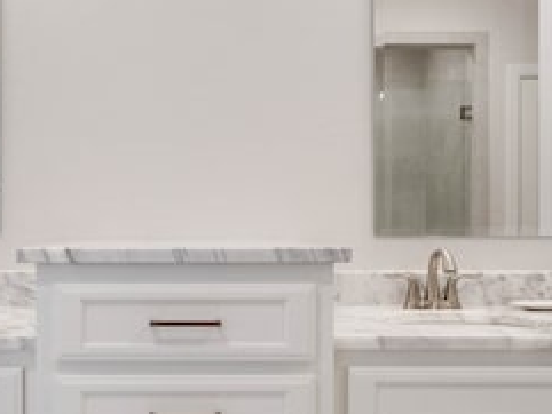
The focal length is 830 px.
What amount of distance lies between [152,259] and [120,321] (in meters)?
0.13

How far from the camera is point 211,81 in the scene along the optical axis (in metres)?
2.07

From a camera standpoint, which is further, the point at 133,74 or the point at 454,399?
the point at 133,74

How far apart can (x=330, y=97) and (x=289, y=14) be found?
9.1 inches

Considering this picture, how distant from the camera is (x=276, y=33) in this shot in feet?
6.82

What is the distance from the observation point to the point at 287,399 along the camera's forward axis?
146cm

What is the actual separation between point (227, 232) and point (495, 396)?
789 millimetres

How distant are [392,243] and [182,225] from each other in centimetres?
53

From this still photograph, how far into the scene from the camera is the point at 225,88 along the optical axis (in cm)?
207

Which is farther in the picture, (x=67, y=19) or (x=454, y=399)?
(x=67, y=19)

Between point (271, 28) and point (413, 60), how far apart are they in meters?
0.36

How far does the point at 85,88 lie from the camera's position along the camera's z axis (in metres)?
2.03

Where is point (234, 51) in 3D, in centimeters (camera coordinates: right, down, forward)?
(-11, -39, 207)

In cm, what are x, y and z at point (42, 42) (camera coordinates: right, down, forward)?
(-58, -41, 202)

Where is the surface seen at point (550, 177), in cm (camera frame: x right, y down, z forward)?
(67, -7, 212)

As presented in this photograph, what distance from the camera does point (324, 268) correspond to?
148 centimetres

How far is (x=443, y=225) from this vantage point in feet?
6.91

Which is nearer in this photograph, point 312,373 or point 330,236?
point 312,373

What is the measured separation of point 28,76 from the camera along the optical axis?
79.3 inches

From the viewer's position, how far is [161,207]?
80.6 inches

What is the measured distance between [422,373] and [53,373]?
662 millimetres
